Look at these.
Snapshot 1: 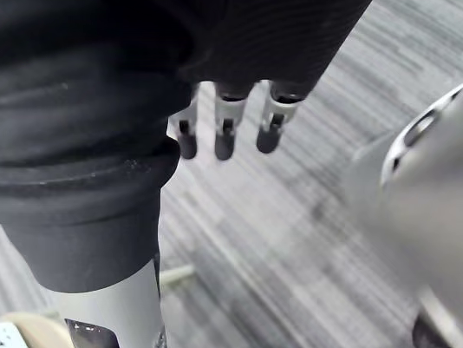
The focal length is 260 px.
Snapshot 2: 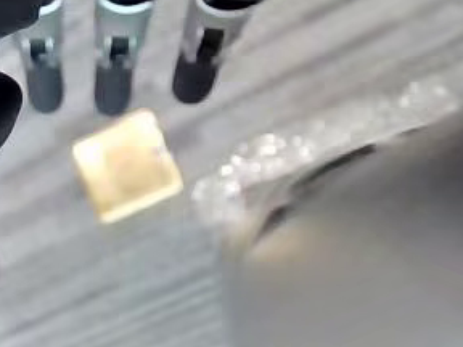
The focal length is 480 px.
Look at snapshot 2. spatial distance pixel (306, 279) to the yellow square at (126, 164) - 0.51 metres.
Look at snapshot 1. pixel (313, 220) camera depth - 0.56 metres.
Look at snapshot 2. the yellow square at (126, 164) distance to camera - 0.60 metres.
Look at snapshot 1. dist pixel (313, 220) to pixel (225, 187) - 0.21 metres.
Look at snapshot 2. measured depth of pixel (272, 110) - 0.60 metres.
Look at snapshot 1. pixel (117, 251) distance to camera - 0.06 metres.
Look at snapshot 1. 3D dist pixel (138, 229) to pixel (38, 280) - 0.03 metres.
